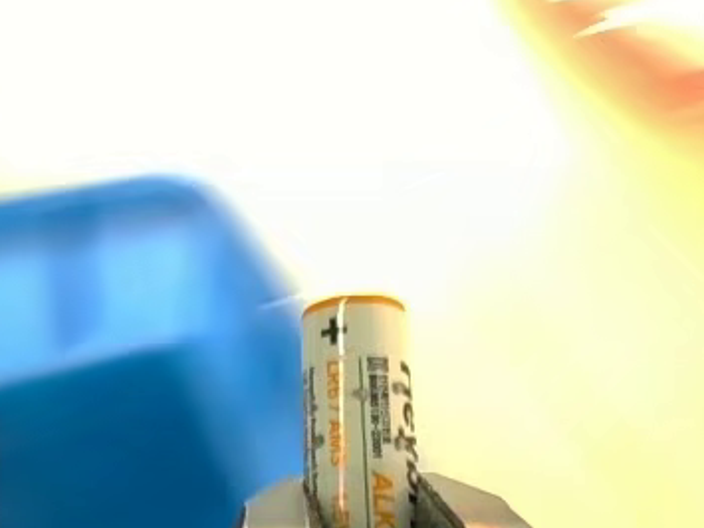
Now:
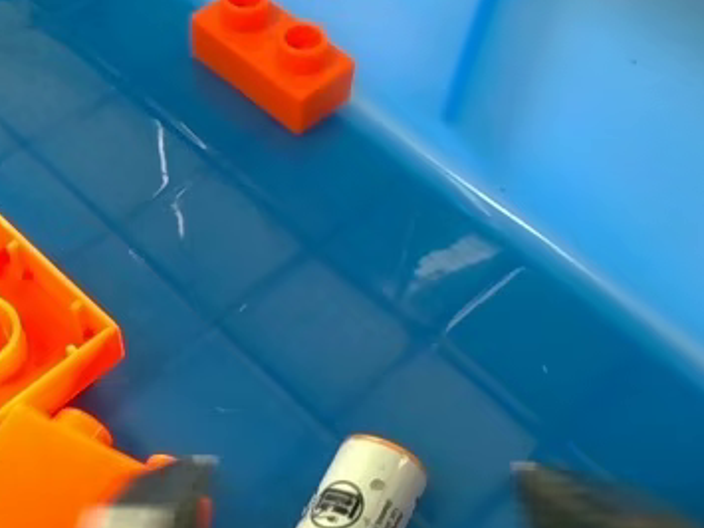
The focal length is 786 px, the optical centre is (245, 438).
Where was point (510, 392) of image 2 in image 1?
out of view
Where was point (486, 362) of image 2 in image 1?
out of view
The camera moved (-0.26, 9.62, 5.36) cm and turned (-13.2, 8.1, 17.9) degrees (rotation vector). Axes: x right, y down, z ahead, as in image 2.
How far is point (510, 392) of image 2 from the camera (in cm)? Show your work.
In image 1: out of view, so can't triangulate
Estimated depth ≈ 14.0 cm
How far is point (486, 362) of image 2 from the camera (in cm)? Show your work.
In image 1: out of view, so can't triangulate
Estimated depth ≈ 14.3 cm
